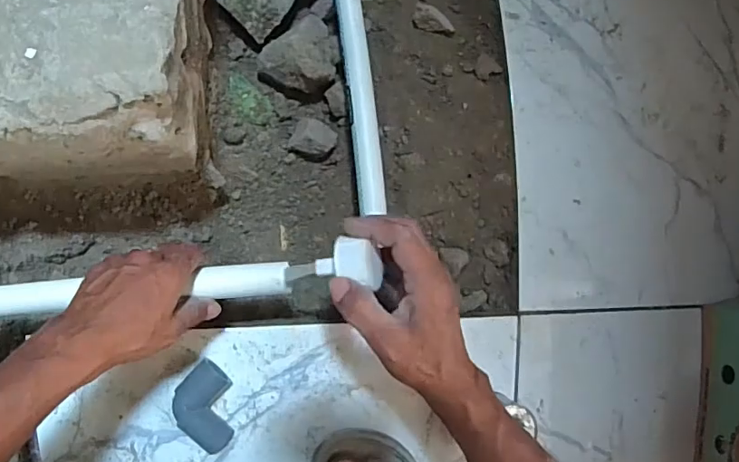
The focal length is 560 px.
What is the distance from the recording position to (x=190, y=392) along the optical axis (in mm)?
470

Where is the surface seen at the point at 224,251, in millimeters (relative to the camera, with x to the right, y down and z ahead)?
(-152, 20, 573)

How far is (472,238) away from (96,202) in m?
0.391

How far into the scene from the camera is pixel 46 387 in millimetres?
285

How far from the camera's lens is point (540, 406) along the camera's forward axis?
1.898 feet

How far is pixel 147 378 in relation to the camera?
48.3 centimetres

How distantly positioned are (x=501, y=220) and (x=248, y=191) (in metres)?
0.272

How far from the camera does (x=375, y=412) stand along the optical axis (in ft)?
1.754

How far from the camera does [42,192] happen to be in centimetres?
49.2

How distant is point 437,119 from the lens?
0.579 metres

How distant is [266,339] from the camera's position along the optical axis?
1.685ft

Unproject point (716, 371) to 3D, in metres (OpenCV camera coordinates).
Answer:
(0.463, 0.158, 0.611)

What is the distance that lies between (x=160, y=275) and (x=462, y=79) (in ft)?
1.254

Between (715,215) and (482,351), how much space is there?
395mm

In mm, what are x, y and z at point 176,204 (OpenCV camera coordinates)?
(-187, -29, 523)

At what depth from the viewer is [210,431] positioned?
476 millimetres
